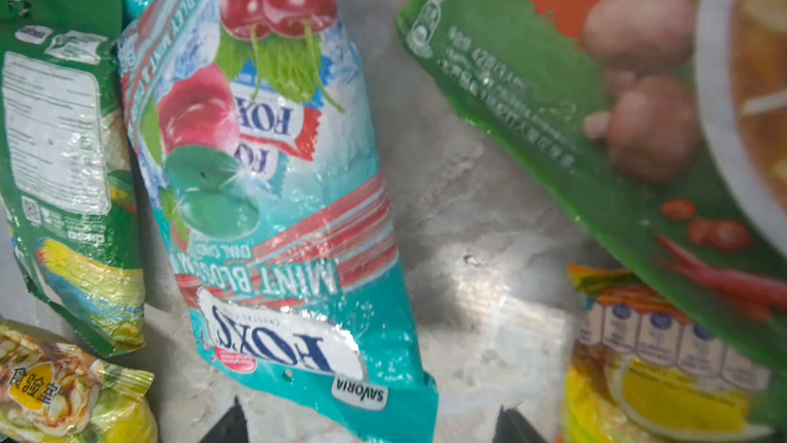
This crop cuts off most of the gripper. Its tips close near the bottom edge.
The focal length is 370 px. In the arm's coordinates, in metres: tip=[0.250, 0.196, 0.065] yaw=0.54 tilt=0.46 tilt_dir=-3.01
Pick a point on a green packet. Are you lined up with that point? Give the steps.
Green packet: at (41, 84)
Spot straight below the gripper: (403, 367)
Offset right in the image ≈ -0.159 m
Offset up in the image ≈ 0.083 m
Image right, in the arm's axes = (cos(yaw), sin(yaw)) = (cos(0.54), sin(0.54)) = (0.858, 0.514)
Image up, in the arm's axes = (-sin(yaw), cos(yaw)) = (-0.514, 0.858)
Move = offset right * image right + offset up * image up = -0.159 * (0.858, 0.514) + 0.083 * (-0.514, 0.858) = (-0.179, -0.011) m
New position = tip + move = (0.250, 0.196) + (-0.179, -0.011) = (0.071, 0.185) m
Length of the move = sqrt((-0.179)^2 + (-0.011)^2) = 0.179 m
Lined up (within 0.02 m)? 0.179 >= 0.02, so no
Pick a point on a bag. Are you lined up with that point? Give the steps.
Bag: at (67, 403)
Spot straight below the gripper: (403, 367)
Offset right in the image ≈ -0.192 m
Offset up in the image ≈ -0.075 m
Image right, in the arm's axes = (cos(yaw), sin(yaw)) = (cos(0.54), sin(0.54)) = (0.858, 0.514)
Image up, in the arm's axes = (-sin(yaw), cos(yaw)) = (-0.514, 0.858)
Move = offset right * image right + offset up * image up = -0.192 * (0.858, 0.514) + (-0.075) * (-0.514, 0.858) = (-0.126, -0.163) m
New position = tip + move = (0.250, 0.196) + (-0.126, -0.163) = (0.124, 0.033) m
Length of the move = sqrt((-0.126)^2 + (-0.163)^2) = 0.206 m
Lined up (within 0.02 m)? 0.206 >= 0.02, so no
